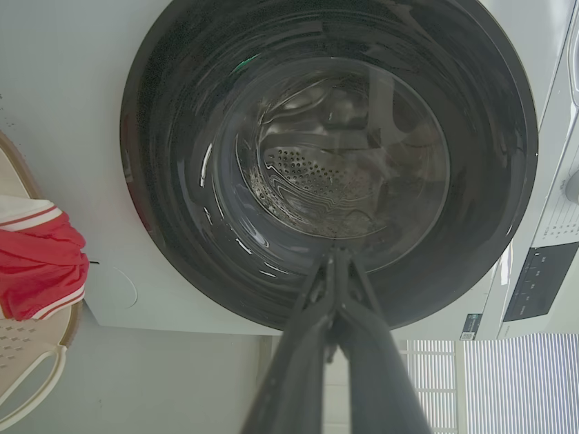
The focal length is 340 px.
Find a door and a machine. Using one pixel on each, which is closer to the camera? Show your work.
Door: pixel (180, 228), depth ~ 46.1 cm
Machine: pixel (42, 83), depth ~ 40.1 cm
Depths: 40.1 < 46.1
Closer to the camera: machine
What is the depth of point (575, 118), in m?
0.395
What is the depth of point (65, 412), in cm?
60.4
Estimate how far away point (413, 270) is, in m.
0.493
